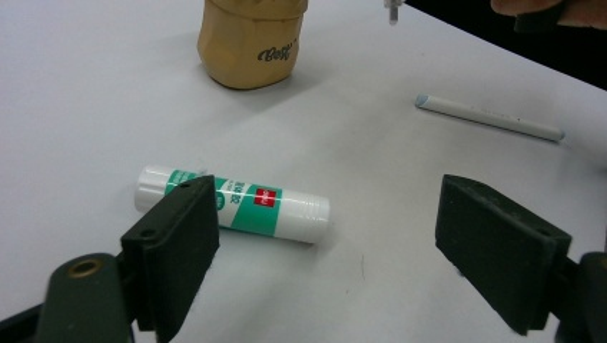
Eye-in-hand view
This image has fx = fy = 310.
Which is at less depth: the surface at x=390, y=220 or the surface at x=288, y=109?
A. the surface at x=288, y=109 B. the surface at x=390, y=220
-> B
Ranking the surface at x=57, y=243 and the surface at x=264, y=115 by distance from the camera, which comes out farther?
A. the surface at x=264, y=115 B. the surface at x=57, y=243
-> A
depth from camera for the surface at x=151, y=37
A. 60.9cm B. 127.8cm C. 29.1cm D. 13.9cm
-> C
Please report the distance between the lens and the surface at x=12, y=189.
A. 66.7cm B. 15.9cm C. 25.6cm D. 41.4cm
-> B
